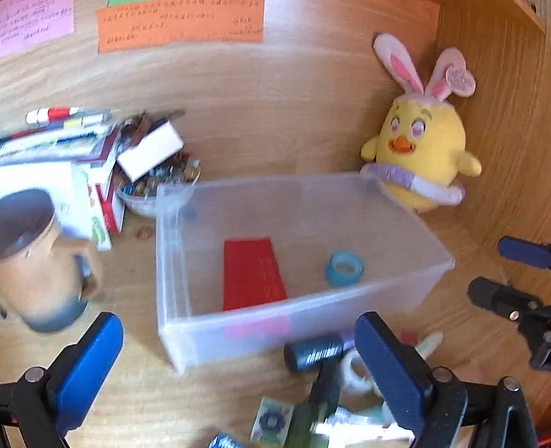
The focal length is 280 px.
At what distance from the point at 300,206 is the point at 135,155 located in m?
0.201

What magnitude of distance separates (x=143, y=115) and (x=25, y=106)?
18.3 cm

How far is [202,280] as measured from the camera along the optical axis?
10.82 inches

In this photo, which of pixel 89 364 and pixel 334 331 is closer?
pixel 89 364

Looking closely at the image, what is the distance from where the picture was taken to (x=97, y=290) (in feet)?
0.659

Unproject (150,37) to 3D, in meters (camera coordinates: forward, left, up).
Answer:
(0.265, 0.143, 0.232)

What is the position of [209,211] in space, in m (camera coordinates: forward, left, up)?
(0.301, 0.072, 0.014)

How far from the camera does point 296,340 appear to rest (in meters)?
0.218

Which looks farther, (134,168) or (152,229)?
(152,229)

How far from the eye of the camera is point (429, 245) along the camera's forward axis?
259 mm

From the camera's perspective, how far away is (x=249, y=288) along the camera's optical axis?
0.811ft

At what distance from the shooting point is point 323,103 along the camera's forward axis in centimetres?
40.5

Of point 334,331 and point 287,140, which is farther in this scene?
point 287,140

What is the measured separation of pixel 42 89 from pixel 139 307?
308 millimetres

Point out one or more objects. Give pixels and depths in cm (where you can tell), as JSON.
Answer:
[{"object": "white tape roll", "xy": [354, 372], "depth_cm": 20.0}, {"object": "blue tape roll", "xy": [344, 267], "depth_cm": 29.7}, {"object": "flat red box", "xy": [251, 273], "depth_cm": 26.8}, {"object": "clear plastic bin", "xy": [166, 260]}, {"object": "dark cylinder", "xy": [315, 354], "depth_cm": 20.3}, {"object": "yellow plush chick", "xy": [421, 158], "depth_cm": 35.0}]

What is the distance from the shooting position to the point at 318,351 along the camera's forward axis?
0.204 m

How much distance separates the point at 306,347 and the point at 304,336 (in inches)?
0.57

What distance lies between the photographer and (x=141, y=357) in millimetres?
201
